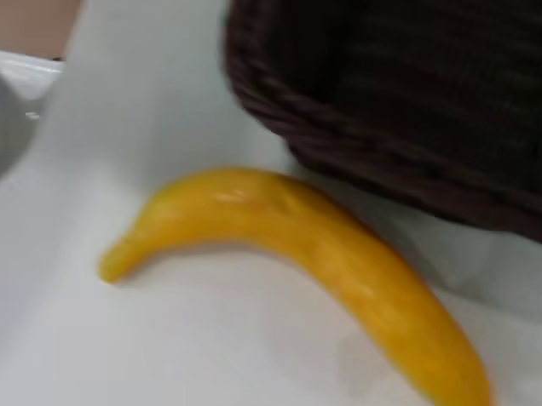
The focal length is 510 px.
depth to the surface at (352, 82) - 27.6 centimetres.
the banana near (288, 246) camera range - 24.2 centimetres.
dist the surface at (150, 88) to the banana near (288, 246) - 13.3 centimetres.
